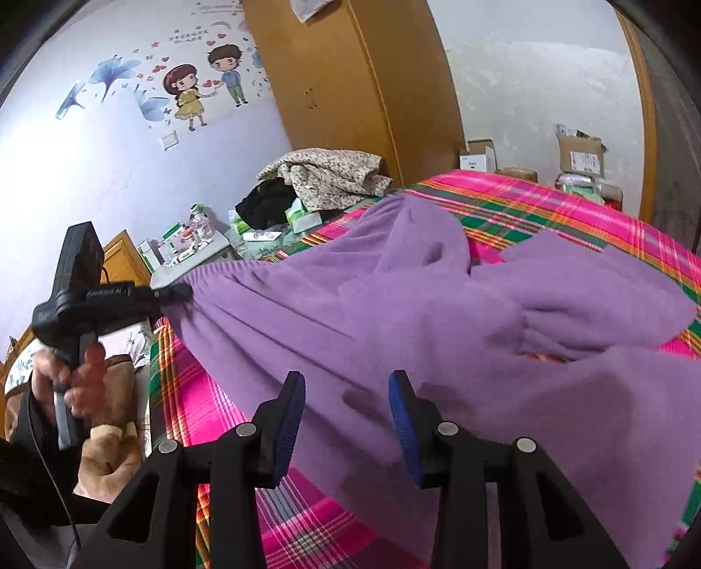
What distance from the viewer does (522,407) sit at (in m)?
0.126

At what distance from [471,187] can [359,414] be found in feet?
1.594

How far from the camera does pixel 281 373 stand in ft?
0.583

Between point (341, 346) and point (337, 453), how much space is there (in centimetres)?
7.8

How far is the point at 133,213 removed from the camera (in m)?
1.069

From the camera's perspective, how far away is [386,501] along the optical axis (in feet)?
0.355

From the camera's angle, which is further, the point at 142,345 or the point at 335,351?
the point at 142,345

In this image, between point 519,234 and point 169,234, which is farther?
point 169,234

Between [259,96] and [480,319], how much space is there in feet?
5.566

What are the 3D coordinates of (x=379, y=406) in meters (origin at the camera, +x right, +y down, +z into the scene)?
(0.018, 0.075, 0.153)

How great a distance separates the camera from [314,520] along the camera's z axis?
0.386 ft

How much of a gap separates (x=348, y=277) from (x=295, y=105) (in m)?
1.370

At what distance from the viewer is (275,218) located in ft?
3.069

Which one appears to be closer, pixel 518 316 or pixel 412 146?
pixel 518 316

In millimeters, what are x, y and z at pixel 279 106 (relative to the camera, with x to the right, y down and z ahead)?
(-415, -1071, 1309)

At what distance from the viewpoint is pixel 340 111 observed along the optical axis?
100.3 centimetres

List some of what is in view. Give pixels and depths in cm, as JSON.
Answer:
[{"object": "garment", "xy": [438, 306], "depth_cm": 19.7}, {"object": "bedspread", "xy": [525, 196], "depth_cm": 39.8}, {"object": "wooden wardrobe", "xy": [350, 78], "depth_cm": 83.9}]

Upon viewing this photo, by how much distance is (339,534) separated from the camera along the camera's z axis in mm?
107
